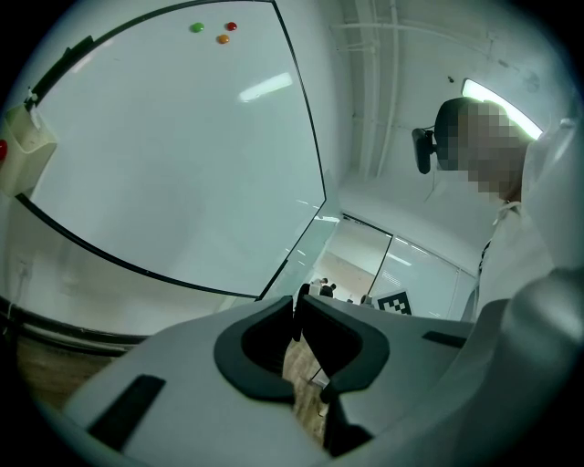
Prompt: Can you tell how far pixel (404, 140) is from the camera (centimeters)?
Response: 161.2

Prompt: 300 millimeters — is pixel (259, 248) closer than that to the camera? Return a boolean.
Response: False

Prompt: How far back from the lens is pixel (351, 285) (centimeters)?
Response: 224.3

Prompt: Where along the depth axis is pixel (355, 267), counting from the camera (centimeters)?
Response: 229.6

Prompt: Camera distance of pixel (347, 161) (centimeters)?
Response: 234.5

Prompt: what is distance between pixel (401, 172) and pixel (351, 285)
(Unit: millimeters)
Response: 2294

